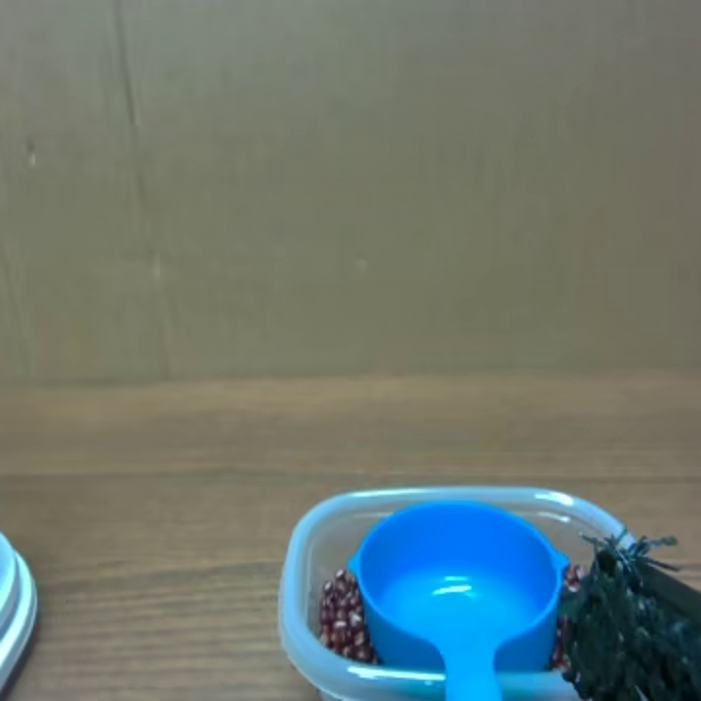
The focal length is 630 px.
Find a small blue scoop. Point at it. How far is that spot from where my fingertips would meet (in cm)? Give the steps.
Where the fingertips would meet: pixel (277, 579), depth: about 9.5 cm
Small blue scoop: pixel (454, 565), depth: about 31.8 cm
Ahead = object depth - fingertip depth = 31.8 - 9.5 = 22.3 cm
Right of the fingertips: about 8.9 cm
Down from the fingertips: about 7.6 cm
Total distance = sqrt(ahead^2 + right^2 + down^2) = sqrt(22.3^2 + 8.9^2 + 7.6^2) = 25.2 cm
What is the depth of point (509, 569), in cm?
30.2
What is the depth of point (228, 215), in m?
0.572
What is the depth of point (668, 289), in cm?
55.9
